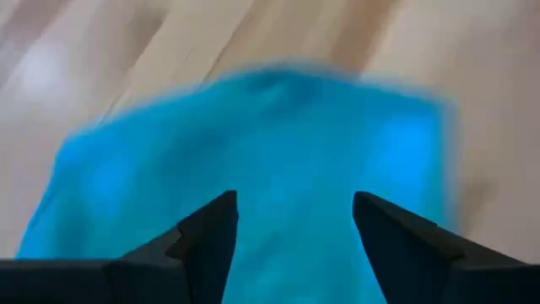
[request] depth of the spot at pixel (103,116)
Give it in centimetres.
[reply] It's roughly 18 cm from the lens.
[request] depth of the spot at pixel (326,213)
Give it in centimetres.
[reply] It's roughly 18 cm from the lens.
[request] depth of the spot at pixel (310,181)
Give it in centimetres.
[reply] It's roughly 18 cm from the lens.
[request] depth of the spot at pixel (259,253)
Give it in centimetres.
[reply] It's roughly 17 cm from the lens.
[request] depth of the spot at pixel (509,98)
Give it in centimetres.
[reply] It's roughly 20 cm from the lens.
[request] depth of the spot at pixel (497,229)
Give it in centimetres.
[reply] It's roughly 19 cm from the lens.
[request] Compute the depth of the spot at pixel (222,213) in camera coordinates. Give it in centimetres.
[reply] 8 cm from the camera.
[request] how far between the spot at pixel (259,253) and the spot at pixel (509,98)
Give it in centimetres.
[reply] It's about 21 cm.
